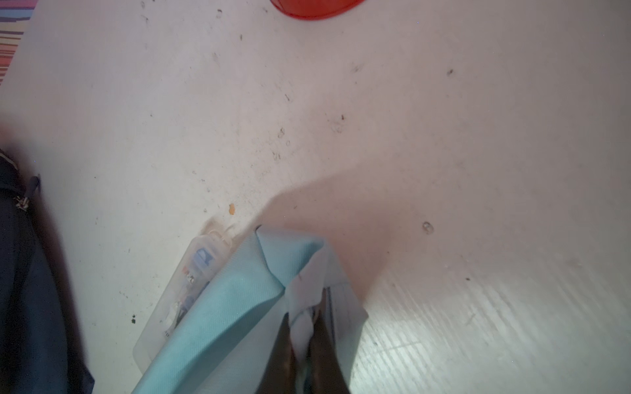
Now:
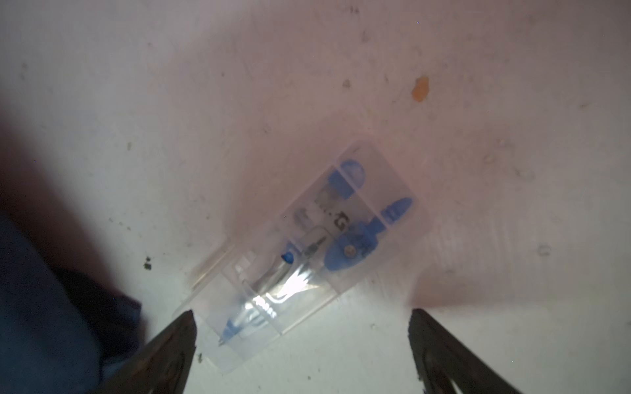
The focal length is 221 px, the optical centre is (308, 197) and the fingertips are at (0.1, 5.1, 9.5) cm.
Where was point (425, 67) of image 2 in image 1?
[231, 199]
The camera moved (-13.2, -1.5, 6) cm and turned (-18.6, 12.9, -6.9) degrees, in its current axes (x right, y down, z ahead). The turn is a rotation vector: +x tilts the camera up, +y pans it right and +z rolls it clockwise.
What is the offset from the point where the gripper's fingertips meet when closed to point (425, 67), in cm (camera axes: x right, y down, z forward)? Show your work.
Match in image 1: (231, 199)
Lens distortion: small
Without the rotation = (231, 199) rotated by (18.6, -12.9, 6.9) degrees = (167, 106)
Shift in x = 167 − 425 = -258 px
Pixels from centre = 167 − 308 = -141 px
Depth = (focal length × move right − pixels from centre × move ahead) ÷ shift = (221 × (-13.2) − (-141) × 6) ÷ (-258) = (-2917.2 − (-846)) ÷ (-258) = -2071.2 ÷ (-258) = 8.0 cm
Right of the camera ≈ 4.3 cm
Down from the camera ≈ -4.4 cm
Offset = (right, down, depth) − fingertips = (4.3, -4.4, 8.0) − (0.1, 5.1, 9.5) = (4.2, -9.5, -1.5) cm
Between the fingers? no
